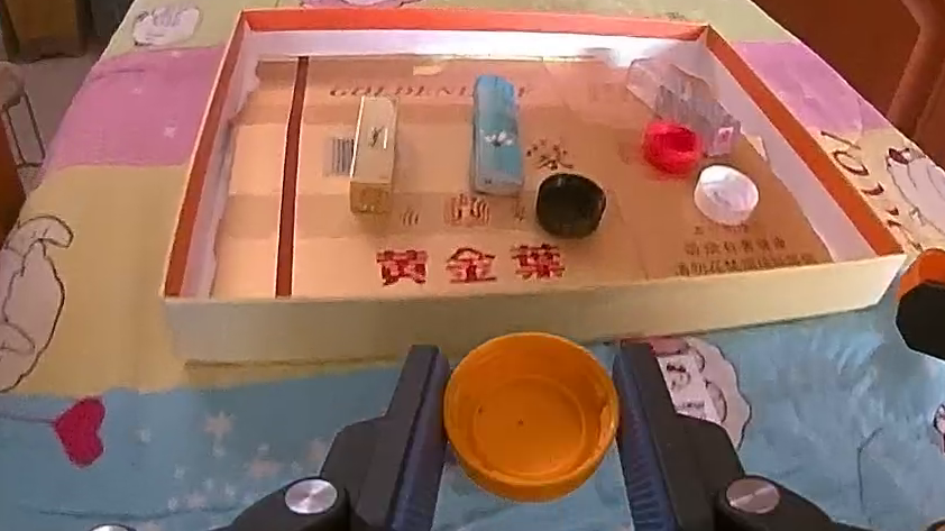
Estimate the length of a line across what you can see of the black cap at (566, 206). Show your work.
Real span ≈ 3.2 cm
Edges: (534, 206), (606, 206)
Span in the image = 606 - 534 = 72 px
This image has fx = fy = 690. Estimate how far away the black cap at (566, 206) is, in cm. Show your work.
Distance from the camera = focal length * real span / span in the image = 690 * 3.2 / 72 = 30.7 cm
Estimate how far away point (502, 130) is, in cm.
32.9
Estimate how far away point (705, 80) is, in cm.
43.9
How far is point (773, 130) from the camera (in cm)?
37.5
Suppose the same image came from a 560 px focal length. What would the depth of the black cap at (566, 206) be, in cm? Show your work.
Distance from the camera = focal length * real span / span in the image = 560 * 3.2 / 72 = 24.9 cm
